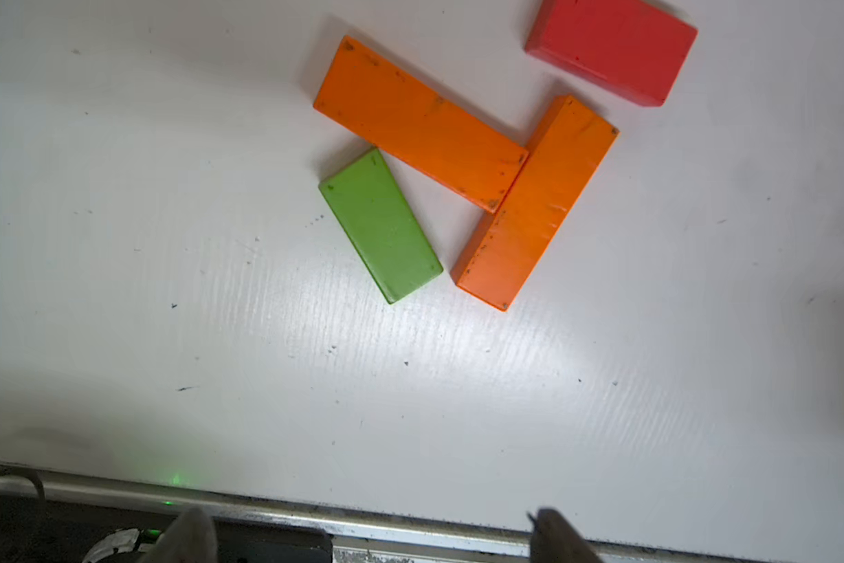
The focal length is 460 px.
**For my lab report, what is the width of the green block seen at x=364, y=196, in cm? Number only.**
2.9

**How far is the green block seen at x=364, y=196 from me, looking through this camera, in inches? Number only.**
7.7

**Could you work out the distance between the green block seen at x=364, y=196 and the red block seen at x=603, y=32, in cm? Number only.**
11.1

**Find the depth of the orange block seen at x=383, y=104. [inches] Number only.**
7.3

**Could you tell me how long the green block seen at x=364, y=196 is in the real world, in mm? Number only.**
59

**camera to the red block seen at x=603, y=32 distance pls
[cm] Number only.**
18.0

